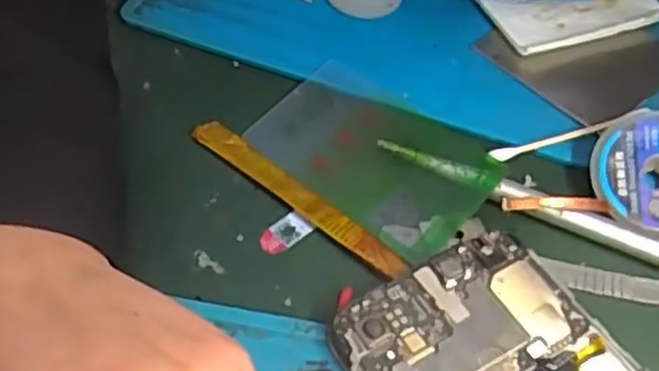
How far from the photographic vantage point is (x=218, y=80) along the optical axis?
0.982 feet

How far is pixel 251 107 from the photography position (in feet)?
0.95

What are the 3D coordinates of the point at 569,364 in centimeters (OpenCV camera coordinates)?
(6.9, 5.2, 21.5)

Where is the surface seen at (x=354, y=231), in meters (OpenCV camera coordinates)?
(0.008, 0.016, 0.253)

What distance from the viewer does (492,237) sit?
0.24m

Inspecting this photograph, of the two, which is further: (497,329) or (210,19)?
(210,19)

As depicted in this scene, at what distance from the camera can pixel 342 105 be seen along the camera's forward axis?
0.29 metres

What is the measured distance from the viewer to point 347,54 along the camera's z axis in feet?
1.00

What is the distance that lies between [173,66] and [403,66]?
3.73 inches

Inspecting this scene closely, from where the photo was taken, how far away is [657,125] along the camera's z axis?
0.883 feet

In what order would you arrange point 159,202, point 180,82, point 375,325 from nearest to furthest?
1. point 375,325
2. point 159,202
3. point 180,82

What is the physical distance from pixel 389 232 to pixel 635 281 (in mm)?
84

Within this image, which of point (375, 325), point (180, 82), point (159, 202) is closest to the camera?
point (375, 325)

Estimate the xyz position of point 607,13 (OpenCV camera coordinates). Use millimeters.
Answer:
(121, -75, 327)

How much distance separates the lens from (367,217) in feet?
0.84

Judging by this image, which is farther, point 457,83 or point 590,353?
point 457,83

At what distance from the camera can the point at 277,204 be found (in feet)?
0.85

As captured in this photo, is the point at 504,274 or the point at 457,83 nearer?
the point at 504,274

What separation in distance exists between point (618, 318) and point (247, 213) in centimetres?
12.8

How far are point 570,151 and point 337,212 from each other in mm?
95

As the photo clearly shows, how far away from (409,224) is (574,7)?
0.14 m

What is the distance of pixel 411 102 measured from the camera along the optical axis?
295 mm

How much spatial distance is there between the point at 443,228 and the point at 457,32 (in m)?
0.10
